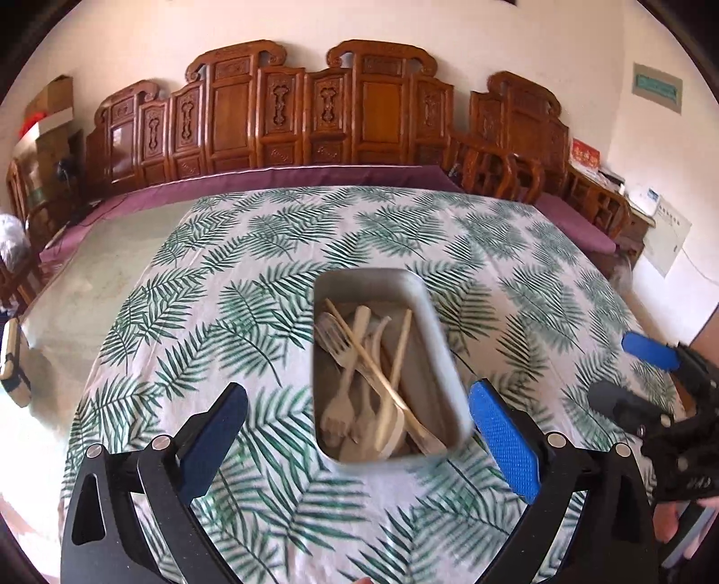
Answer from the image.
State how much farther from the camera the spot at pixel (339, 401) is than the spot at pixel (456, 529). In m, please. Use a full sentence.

Taking the spot at pixel (456, 529) as the reference, the spot at pixel (339, 401) is farther away by 0.083 m.

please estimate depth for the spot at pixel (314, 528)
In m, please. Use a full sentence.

The spot at pixel (314, 528) is at a depth of 0.165 m.

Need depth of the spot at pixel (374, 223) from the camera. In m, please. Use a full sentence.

The distance between the camera and the spot at pixel (374, 223) comes out to 0.506 m.

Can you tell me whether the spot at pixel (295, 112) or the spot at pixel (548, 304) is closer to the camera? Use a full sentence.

Measured from the camera, the closer of the spot at pixel (295, 112) and the spot at pixel (548, 304) is the spot at pixel (548, 304).

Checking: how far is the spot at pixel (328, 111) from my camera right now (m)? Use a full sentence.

The depth at the spot at pixel (328, 111) is 1.023 m.

